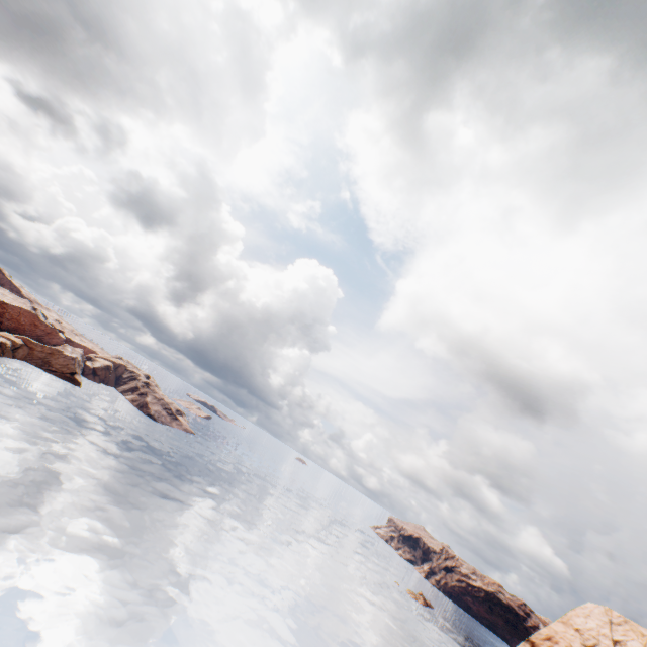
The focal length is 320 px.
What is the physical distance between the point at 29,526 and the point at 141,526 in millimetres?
16438

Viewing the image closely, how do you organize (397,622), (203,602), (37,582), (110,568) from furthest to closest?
(397,622) > (203,602) > (110,568) > (37,582)

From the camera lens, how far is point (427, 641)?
243 feet

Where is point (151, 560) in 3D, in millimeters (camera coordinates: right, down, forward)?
(-23144, 31832, 43438)

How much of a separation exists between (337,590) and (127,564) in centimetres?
5033

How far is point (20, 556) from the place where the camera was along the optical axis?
32.1 metres

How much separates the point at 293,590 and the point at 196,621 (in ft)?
89.1

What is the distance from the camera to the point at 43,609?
2847cm

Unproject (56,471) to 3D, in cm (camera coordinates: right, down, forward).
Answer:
(-4141, 2293, 5009)

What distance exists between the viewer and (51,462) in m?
51.8

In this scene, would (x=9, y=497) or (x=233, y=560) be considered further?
(x=233, y=560)

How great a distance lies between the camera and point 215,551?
56.0 m

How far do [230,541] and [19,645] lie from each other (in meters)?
42.9

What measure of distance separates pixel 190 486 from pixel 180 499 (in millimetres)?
11242

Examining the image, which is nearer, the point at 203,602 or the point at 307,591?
the point at 203,602

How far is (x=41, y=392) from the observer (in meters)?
79.3

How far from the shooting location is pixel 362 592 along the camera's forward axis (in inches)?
3120

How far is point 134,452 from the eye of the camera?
257ft

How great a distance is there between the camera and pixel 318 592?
64.7 metres

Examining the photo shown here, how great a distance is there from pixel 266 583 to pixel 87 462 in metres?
38.7

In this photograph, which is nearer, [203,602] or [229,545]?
[203,602]

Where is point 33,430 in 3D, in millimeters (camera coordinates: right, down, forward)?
(-52600, 19369, 58750)

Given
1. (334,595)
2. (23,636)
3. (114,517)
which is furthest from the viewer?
(334,595)
